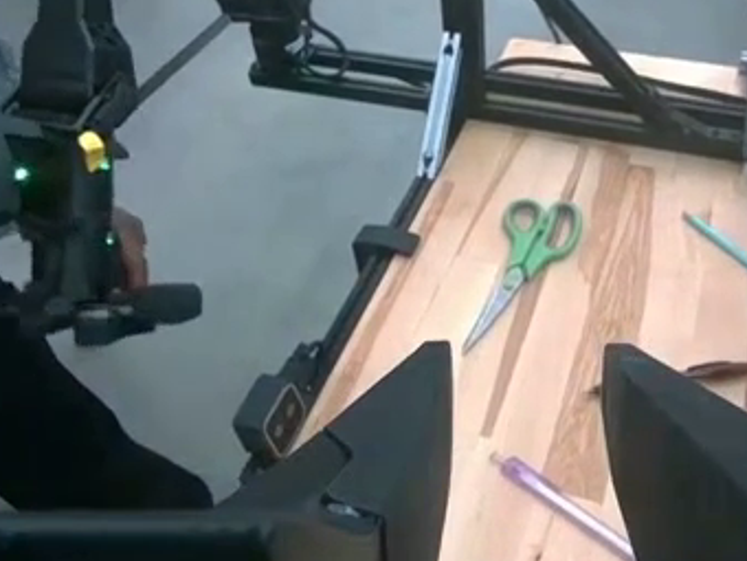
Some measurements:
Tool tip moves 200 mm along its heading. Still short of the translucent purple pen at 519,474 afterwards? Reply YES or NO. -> YES
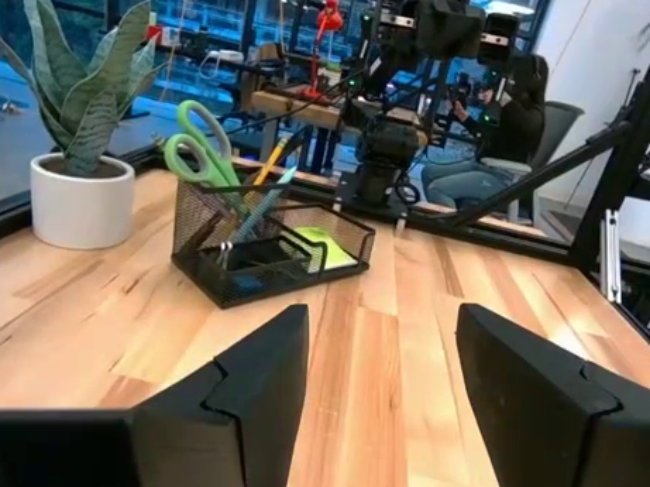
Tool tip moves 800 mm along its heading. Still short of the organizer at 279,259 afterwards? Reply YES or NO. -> NO
